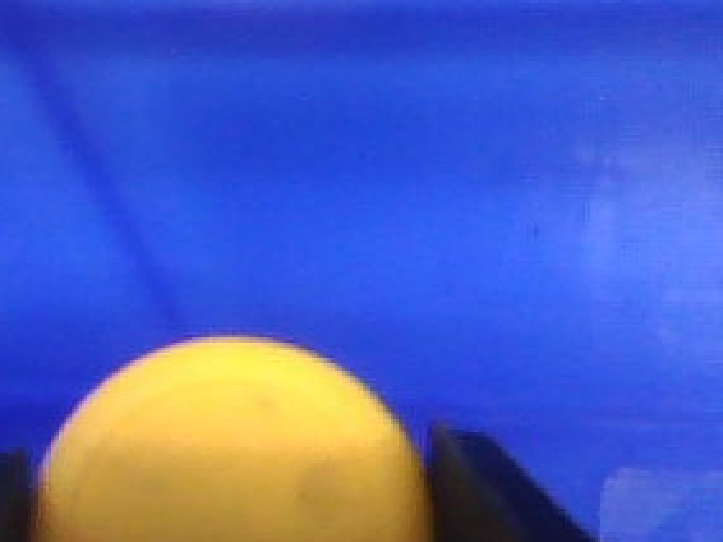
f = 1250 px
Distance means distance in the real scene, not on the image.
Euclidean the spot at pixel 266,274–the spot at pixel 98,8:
6.2 centimeters
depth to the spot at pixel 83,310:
18.0 centimeters
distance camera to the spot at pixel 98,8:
10.9 centimeters
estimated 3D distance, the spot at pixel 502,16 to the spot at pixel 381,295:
6.7 centimeters
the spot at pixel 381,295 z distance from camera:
17.1 centimeters
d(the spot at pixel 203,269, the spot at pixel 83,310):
2.6 centimeters
